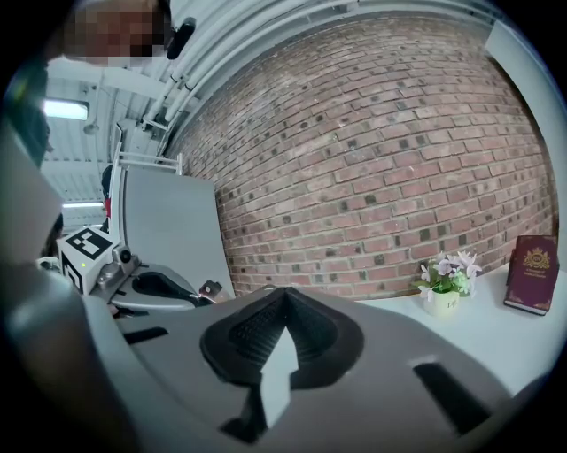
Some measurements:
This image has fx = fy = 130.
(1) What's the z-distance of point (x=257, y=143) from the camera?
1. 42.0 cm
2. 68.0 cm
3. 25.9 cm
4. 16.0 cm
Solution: 2
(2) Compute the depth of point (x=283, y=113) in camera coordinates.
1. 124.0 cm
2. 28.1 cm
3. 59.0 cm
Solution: 3
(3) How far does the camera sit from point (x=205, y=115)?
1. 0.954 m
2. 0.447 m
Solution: 1
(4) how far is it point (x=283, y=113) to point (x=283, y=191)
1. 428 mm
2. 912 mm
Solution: 1
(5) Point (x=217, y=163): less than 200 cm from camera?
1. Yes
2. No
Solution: 1
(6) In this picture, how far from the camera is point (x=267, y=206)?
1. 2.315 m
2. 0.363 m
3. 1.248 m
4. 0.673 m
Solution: 4
